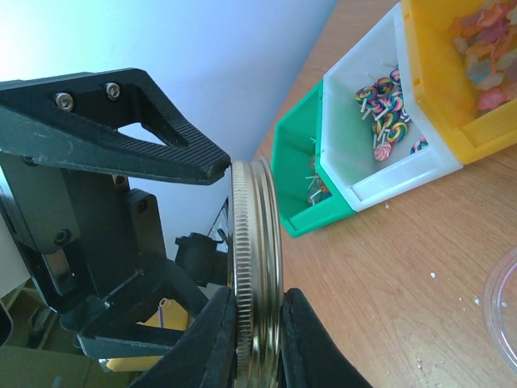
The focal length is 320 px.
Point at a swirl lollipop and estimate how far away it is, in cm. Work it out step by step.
Location: (397, 133)
Edge pixels: (392, 143), (403, 122)
Size in the image = √((403 − 392)² + (143 − 122)²) = 24 px
Real size ≈ 2.6 cm
Depth = focal length × real size / size in the image = 320 × 2.6 / 24 = 34.7 cm
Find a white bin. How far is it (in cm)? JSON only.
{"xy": [365, 181], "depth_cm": 32.6}
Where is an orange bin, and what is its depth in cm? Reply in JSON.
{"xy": [446, 94], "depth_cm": 26.3}
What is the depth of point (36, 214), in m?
0.131
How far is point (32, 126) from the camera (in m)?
0.102
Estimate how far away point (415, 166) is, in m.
0.282
